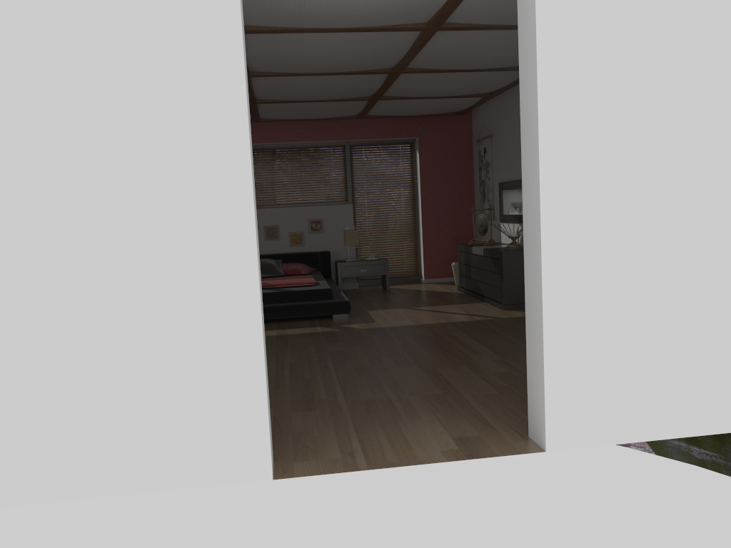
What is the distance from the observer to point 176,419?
8.47 ft

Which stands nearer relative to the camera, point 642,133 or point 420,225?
point 642,133

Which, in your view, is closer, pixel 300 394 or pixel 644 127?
pixel 644 127

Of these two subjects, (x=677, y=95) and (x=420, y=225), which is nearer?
(x=677, y=95)

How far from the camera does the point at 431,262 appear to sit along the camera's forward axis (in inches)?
363

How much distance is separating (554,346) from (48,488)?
2.18m

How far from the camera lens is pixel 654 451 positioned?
548 inches

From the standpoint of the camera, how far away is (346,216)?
29.2 feet

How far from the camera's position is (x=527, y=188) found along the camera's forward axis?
2820 millimetres

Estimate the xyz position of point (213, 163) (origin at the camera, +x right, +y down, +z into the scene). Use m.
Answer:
(-0.60, -0.44, 2.51)

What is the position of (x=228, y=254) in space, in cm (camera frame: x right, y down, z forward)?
(-55, -8, 255)

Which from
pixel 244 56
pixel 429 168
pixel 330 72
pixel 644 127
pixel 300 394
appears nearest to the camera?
pixel 244 56

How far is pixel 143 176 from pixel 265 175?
262 inches

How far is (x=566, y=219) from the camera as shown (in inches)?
107

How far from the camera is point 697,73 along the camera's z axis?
108 inches

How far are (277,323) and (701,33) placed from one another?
4.68m

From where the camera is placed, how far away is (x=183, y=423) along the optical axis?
259cm

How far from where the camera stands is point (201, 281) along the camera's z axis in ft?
8.34

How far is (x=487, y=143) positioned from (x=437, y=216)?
1.30 meters

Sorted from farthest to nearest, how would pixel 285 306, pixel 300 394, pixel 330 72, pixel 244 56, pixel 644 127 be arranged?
pixel 285 306 → pixel 330 72 → pixel 300 394 → pixel 644 127 → pixel 244 56

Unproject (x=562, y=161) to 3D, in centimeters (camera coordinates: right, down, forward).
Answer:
(84, -48, 269)

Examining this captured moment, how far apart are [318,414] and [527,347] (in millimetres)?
1231

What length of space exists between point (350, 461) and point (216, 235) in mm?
1152
